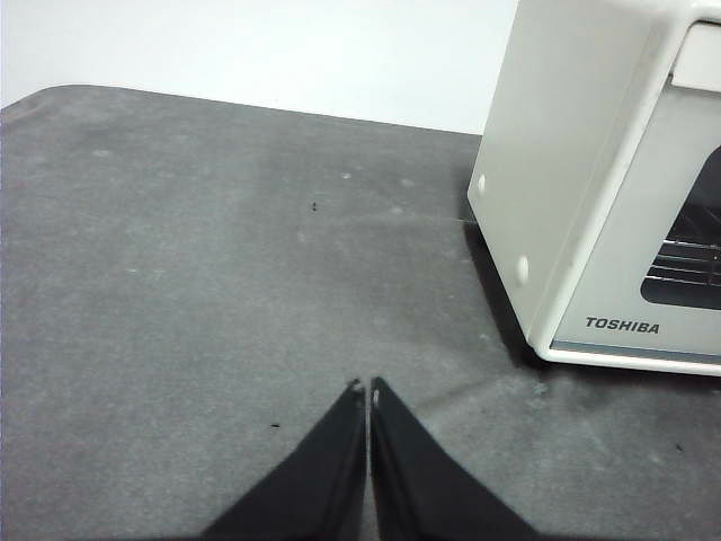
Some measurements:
- depth diff pixel [331, 38] - pixel [256, 168]: 12.1 cm
- viewer distance to pixel [359, 466]: 9.8 cm
- camera range to pixel [433, 422]: 26.9 cm
- pixel [274, 382] camera range: 27.7 cm
- greater camera distance (pixel [563, 251], pixel [232, 295]): pixel [232, 295]
